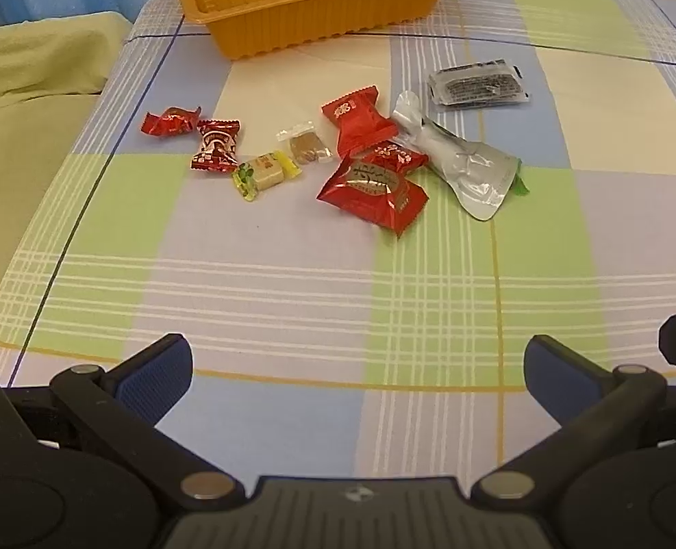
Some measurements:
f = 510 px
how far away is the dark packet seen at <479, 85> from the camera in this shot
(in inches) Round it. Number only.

15

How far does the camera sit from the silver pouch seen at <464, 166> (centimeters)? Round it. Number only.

34

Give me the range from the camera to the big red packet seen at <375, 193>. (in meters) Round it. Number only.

0.32

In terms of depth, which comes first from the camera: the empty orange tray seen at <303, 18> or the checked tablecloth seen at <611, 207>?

checked tablecloth

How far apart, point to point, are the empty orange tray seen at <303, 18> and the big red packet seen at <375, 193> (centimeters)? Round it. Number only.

21

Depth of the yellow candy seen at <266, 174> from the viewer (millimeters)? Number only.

355

